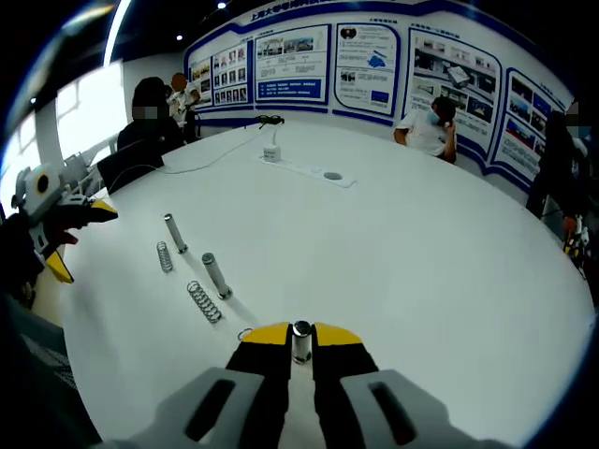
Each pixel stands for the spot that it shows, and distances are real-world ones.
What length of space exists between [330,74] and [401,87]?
31.22 inches

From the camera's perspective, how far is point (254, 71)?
210.2cm

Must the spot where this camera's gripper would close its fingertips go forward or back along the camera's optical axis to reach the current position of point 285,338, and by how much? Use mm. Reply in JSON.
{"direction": "back", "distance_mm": 41}

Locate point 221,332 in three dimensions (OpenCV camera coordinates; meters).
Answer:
(-0.076, 0.095, 0.156)

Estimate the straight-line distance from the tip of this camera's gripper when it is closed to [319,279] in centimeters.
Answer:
8.6

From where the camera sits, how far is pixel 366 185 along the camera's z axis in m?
0.390

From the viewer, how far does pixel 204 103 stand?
10.145ft

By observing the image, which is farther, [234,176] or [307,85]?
[307,85]

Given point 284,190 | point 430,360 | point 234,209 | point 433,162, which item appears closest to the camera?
point 430,360

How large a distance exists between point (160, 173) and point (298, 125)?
27.69 inches

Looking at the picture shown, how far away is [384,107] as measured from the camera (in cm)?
157.7

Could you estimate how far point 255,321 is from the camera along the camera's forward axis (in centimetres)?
16.8

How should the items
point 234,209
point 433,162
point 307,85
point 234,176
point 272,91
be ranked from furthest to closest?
point 272,91, point 307,85, point 433,162, point 234,176, point 234,209

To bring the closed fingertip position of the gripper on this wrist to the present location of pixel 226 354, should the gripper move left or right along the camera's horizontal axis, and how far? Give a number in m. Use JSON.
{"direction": "left", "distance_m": 0.072}

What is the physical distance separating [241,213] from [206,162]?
316mm

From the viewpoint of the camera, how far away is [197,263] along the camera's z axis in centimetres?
21.9

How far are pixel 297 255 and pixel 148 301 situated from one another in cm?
19.3

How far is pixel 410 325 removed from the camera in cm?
16.2

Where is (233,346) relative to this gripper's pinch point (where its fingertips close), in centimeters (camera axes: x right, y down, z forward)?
(-6.6, 4.1, 2.1)

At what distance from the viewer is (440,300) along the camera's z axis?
18.1 cm

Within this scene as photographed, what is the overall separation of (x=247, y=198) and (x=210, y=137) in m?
0.648

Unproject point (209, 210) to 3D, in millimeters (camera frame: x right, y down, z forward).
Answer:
(-158, -34, 306)

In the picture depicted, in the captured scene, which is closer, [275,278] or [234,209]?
[275,278]

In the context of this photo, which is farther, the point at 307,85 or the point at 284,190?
the point at 307,85

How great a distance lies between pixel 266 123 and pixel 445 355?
1.130m

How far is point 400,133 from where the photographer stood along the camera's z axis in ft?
4.417

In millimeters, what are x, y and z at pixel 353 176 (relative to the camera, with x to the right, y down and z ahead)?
(113, -123, 422)
